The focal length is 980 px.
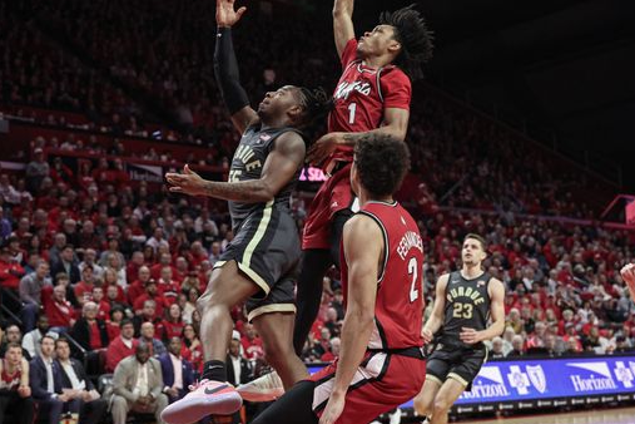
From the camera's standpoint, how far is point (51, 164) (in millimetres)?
17872

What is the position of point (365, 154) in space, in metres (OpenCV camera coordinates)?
(0.20, -0.23, 4.03)

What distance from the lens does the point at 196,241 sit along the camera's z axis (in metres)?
16.5

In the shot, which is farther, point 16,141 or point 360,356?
point 16,141

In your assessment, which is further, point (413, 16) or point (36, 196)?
point (36, 196)

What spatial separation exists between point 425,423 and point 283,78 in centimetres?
2025

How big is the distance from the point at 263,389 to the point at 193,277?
395 inches

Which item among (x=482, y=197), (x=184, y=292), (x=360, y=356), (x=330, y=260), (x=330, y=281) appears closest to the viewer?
(x=360, y=356)

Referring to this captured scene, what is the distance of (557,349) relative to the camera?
17.7 meters

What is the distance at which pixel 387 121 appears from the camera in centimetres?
542

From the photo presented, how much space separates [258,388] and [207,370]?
0.51 meters

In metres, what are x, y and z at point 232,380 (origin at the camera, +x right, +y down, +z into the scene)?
(-1.13, 2.24, 13.09)

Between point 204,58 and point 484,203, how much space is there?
28.1ft

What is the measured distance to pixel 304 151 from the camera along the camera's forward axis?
5092 millimetres

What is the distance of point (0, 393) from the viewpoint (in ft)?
36.9

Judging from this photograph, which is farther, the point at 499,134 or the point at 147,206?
the point at 499,134

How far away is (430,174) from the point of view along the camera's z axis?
26641mm

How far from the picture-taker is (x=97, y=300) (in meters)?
13.4

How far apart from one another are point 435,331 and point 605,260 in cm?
1762

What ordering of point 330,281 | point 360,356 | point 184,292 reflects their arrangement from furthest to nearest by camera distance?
point 330,281
point 184,292
point 360,356

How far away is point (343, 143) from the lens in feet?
16.7

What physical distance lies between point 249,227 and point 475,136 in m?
26.2

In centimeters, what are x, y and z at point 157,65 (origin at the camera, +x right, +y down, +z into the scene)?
(-411, -374, 2510)
